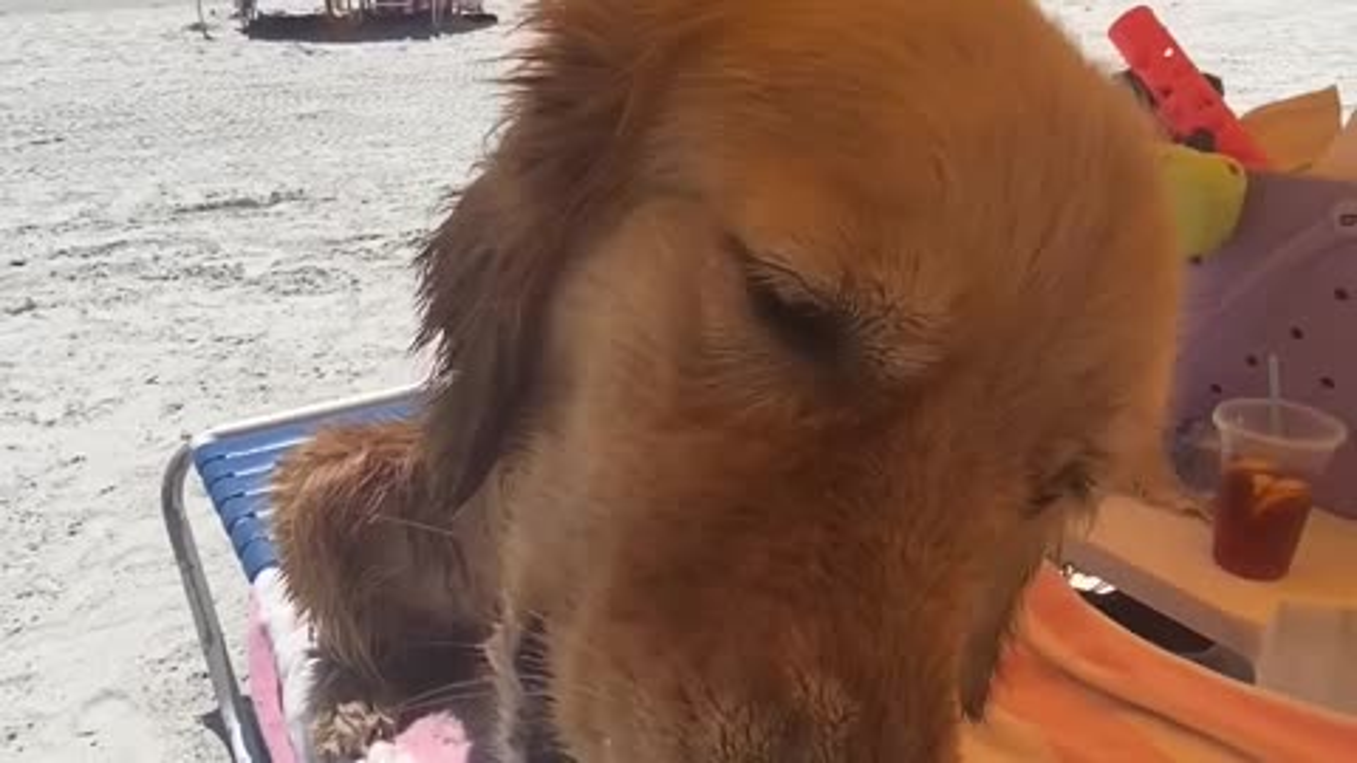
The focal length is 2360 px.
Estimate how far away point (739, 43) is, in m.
1.231
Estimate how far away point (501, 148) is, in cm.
130.1
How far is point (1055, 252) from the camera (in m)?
1.171
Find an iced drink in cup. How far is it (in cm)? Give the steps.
Location: (1267, 481)
Endpoints: (1248, 577), (1287, 402)
Apparent size = √((1287 − 1248)² + (577 − 402)²) = 179 px
Actual size ≈ 12.0 cm
Depth = focal length × actual size / apparent size = 2360 × 12.0 / 179 = 158.2 cm
